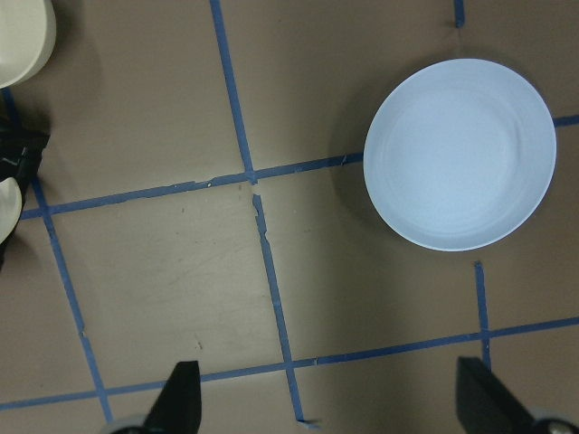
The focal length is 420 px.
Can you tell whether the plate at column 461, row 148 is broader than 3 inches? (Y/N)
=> Y
